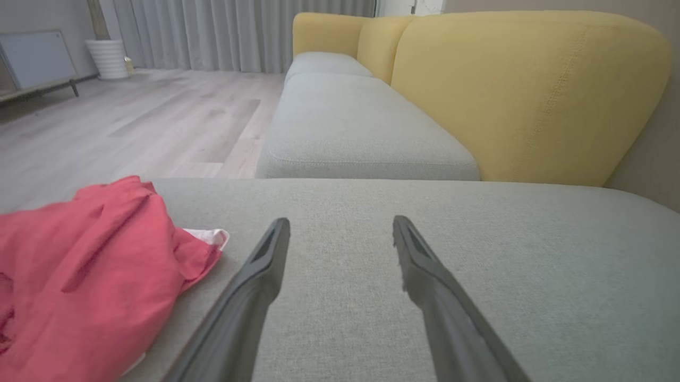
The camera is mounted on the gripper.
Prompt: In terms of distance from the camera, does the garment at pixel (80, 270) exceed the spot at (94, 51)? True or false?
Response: False.

